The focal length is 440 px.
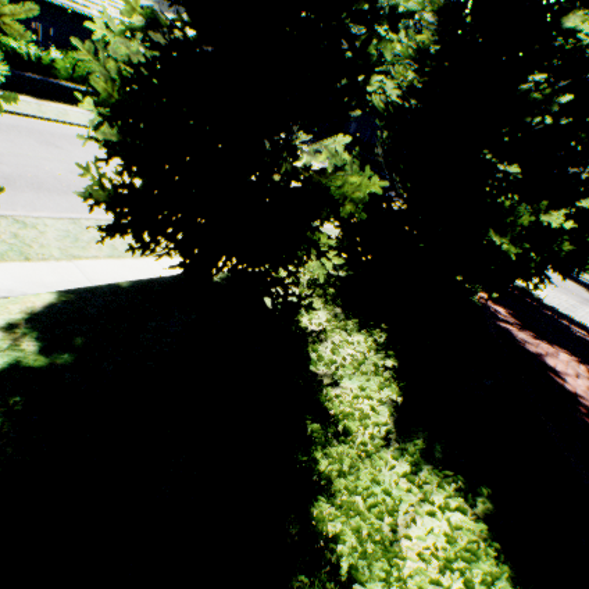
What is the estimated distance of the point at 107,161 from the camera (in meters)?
5.83

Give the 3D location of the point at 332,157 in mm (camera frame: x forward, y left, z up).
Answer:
(7519, -600, 2133)

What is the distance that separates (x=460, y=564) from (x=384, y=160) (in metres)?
8.66

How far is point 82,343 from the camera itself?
495 cm

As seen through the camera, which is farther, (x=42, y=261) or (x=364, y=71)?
(x=42, y=261)

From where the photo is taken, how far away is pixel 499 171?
955 centimetres

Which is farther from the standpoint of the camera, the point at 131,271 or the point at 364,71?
the point at 131,271

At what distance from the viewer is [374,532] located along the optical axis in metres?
3.66

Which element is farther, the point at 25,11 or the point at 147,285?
the point at 147,285

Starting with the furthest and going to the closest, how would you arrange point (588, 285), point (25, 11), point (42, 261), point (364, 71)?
1. point (588, 285)
2. point (42, 261)
3. point (364, 71)
4. point (25, 11)

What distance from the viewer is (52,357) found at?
462 cm

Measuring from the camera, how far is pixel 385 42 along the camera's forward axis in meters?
5.35

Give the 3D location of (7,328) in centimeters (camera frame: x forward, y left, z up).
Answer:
(483, 319, -40)

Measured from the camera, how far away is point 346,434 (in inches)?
190

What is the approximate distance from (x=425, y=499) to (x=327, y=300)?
437 cm

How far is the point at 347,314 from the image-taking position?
7584 millimetres

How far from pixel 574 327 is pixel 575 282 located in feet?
54.6

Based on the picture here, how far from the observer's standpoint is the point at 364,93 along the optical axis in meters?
5.62

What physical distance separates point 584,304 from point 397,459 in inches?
876

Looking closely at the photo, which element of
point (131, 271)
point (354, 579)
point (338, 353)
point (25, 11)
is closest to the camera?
point (354, 579)

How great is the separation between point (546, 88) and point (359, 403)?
7.91 m

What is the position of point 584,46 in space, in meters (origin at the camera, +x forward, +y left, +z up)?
(8.74, -5.13, 4.31)

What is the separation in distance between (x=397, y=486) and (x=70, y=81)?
908 inches
